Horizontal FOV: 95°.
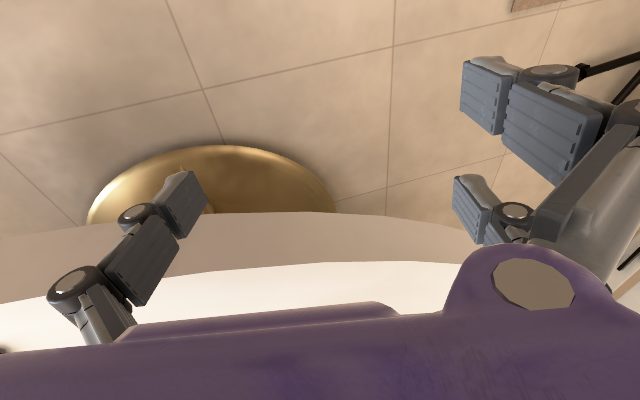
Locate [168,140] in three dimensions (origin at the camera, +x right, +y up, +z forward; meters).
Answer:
(-0.485, 0.190, 0.936)

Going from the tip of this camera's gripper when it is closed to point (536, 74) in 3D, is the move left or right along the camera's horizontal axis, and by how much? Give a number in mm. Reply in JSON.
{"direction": "right", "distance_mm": 63}

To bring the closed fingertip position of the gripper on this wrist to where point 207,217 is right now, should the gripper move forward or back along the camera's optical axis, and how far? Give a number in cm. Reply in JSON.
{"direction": "forward", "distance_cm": 9.1}

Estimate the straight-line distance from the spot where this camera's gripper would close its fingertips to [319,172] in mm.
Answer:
1036

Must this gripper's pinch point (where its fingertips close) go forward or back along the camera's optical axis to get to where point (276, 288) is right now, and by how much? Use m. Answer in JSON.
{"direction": "forward", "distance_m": 0.075}

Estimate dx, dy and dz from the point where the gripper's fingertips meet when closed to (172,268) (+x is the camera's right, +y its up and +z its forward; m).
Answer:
(-0.101, -0.063, 0.052)

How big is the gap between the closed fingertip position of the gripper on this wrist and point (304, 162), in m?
0.991

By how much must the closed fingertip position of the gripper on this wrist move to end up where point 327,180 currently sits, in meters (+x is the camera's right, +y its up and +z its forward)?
(0.030, 0.064, 1.070)

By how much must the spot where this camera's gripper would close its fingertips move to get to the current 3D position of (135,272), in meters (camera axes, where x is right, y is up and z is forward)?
(-0.066, -0.042, -0.043)

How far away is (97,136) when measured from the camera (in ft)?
2.864

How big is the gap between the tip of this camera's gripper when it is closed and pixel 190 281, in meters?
0.125

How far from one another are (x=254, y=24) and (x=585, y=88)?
54.74 inches

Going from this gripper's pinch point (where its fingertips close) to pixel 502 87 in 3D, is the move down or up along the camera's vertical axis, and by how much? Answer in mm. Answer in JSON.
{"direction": "up", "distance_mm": 19}

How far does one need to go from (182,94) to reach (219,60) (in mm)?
150

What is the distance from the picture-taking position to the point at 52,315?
7.12 inches

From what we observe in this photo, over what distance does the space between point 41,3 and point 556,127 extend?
99.7cm

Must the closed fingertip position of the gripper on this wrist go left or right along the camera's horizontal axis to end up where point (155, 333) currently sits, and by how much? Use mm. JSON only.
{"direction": "left", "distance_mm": 26}

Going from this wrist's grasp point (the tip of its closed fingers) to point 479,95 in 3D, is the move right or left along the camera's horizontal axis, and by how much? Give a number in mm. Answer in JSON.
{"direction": "right", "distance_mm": 57}

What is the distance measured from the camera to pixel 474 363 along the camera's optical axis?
0.026m

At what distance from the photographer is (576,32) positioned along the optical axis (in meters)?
1.060
